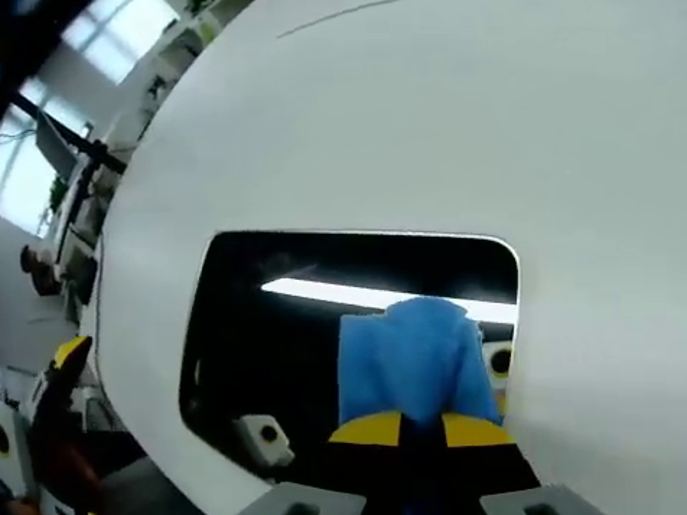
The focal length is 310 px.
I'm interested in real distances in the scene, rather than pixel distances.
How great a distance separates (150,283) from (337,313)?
0.26 meters

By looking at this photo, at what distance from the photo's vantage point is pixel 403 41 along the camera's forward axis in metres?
0.23

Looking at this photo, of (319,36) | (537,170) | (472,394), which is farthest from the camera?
(319,36)

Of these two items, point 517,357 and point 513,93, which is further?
point 513,93

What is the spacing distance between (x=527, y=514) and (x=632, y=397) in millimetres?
94

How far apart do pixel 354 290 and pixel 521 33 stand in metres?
0.25

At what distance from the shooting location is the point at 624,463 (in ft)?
0.22

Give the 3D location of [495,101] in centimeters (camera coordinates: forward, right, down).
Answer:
(16.2, 9.3, -10.5)

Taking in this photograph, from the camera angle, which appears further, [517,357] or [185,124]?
[185,124]

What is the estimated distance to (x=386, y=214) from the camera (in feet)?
0.56

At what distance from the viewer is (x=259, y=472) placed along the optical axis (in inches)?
5.99

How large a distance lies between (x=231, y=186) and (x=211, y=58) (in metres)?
0.54

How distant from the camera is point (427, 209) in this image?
159mm

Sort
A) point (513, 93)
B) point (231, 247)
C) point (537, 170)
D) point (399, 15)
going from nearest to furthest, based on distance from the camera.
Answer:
point (537, 170) < point (513, 93) < point (231, 247) < point (399, 15)

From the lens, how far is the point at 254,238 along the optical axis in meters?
0.21

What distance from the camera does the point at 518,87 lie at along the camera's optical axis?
158 mm

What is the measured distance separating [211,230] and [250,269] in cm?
8.2

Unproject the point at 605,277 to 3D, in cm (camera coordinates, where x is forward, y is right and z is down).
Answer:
(10.2, 11.9, 0.8)

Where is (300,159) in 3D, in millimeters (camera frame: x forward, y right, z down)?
(224, -35, -74)

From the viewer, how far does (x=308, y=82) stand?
26.8 centimetres

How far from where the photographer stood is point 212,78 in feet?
1.49

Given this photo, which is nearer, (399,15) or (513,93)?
(513,93)

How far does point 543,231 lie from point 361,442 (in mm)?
124
